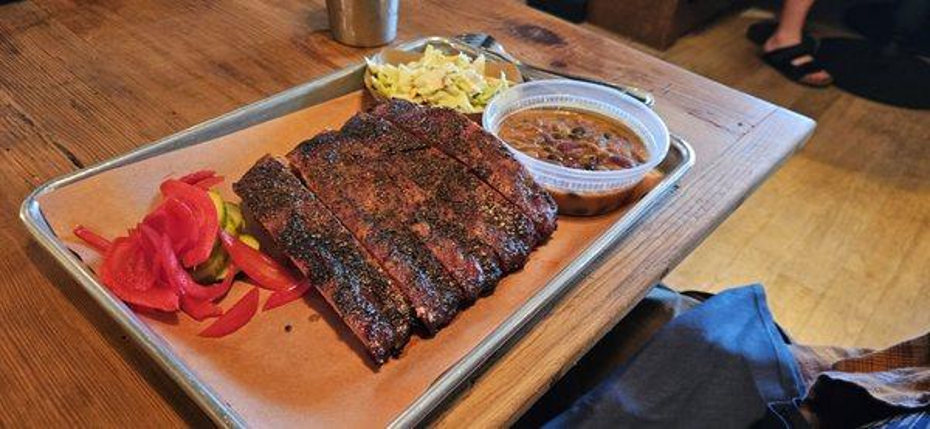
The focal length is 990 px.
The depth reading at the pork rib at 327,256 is 21.0 inches.
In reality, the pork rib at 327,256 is 1.3 inches wide.
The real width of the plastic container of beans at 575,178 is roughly 4.3 inches.
